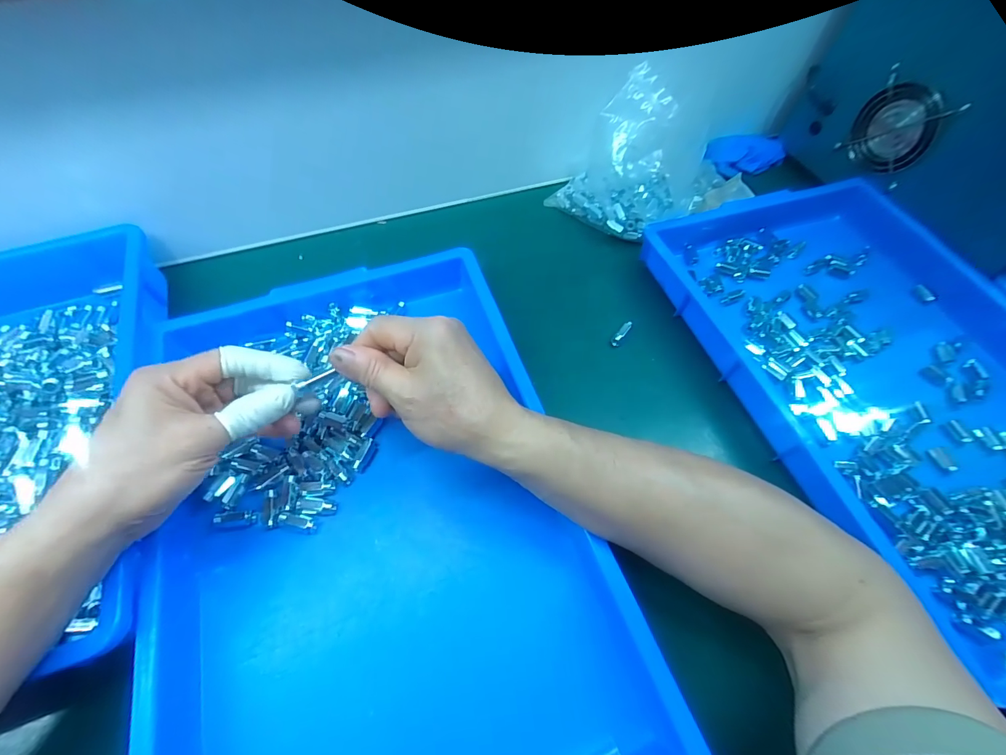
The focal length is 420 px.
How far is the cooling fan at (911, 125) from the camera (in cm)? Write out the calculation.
Edge pixels: (931, 87), (868, 169)
Real size ≈ 11.2 cm
Apparent size = √((931 − 868)² + (169 − 87)²) = 103 px
Depth = focal length × real size ÷ apparent size = 420 × 11.2 ÷ 103 = 45.7 cm
